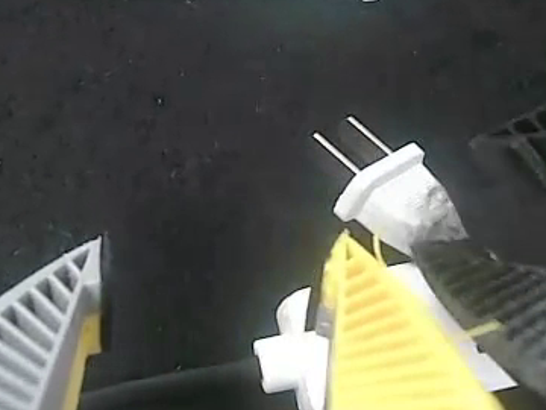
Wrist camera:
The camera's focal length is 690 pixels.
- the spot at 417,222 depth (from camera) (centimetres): 15.2
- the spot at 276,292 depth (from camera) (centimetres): 16.4
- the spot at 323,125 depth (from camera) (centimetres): 17.8
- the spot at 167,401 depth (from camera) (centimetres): 15.2
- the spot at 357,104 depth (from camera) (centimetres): 18.2
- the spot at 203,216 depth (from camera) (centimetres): 16.5
